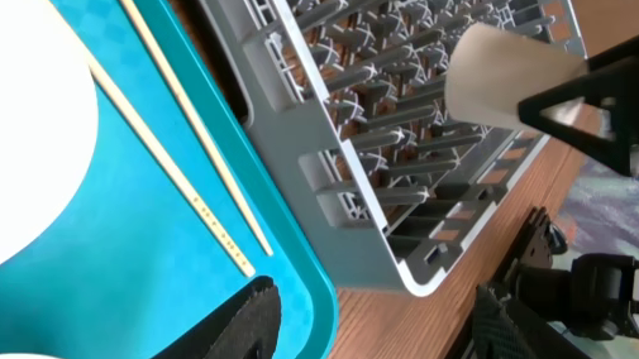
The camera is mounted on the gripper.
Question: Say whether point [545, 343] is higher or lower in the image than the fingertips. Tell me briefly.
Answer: Point [545, 343] is lower in the image.

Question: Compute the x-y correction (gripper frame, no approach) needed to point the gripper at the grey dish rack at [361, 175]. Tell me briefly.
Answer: It's 1.1cm left and 6.2cm down.

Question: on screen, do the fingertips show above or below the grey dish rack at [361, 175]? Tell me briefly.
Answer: In the shot, the fingertips are below the grey dish rack at [361, 175].

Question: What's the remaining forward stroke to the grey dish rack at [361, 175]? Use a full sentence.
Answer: Along where the gripper points, the separation between its tips and the grey dish rack at [361, 175] is 16.8cm.

